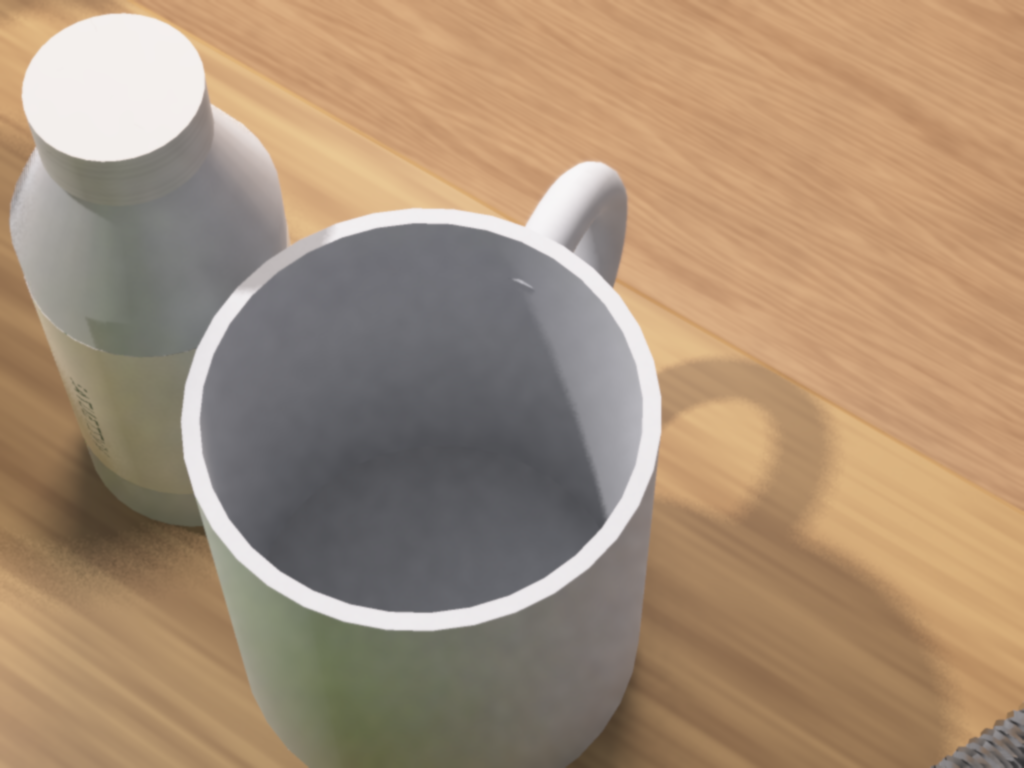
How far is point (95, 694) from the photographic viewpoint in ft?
1.470

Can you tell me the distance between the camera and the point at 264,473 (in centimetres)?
43.7

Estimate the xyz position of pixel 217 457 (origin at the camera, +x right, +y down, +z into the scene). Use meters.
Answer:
(-0.051, 0.013, 0.399)

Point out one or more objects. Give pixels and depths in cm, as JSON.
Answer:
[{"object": "mug", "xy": [433, 482], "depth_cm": 46.6}]

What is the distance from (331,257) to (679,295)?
0.853m

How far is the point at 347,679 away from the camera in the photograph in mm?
383

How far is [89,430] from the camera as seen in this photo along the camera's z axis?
1.461ft

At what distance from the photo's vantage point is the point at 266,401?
42.0cm

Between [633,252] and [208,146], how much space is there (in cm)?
88.2

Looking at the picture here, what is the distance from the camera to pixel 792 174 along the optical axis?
128.1 cm

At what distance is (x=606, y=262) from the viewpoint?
0.448 m

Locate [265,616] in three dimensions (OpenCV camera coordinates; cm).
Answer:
(-4.1, 3.9, 37.9)

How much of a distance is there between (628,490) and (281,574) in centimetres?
5.8

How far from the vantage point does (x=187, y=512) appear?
0.460 m

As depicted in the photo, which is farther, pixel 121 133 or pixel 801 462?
pixel 801 462

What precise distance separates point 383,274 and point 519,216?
862 millimetres

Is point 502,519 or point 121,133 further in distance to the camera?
point 502,519

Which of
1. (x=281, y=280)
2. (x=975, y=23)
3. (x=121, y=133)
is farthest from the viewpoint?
(x=975, y=23)
